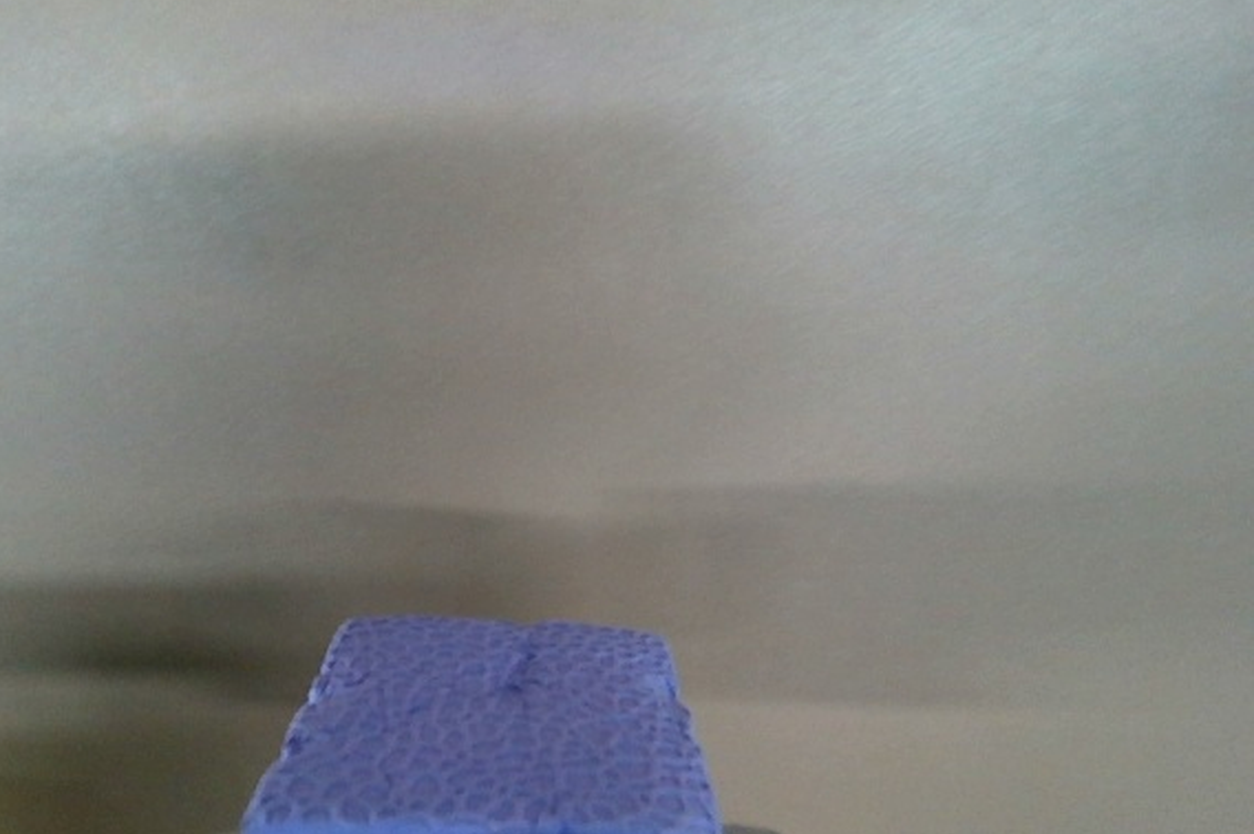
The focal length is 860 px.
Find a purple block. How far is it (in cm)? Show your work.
Pixel: (482, 810)
Edges: (252, 803), (714, 803)
Apparent size = 714 − 252 = 462 px
Real size ≈ 6.0 cm
Depth = focal length × real size ÷ apparent size = 860 × 6.0 ÷ 462 = 11.2 cm
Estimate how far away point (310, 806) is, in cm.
10.6
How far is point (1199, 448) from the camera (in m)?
0.204
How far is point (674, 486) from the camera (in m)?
0.220
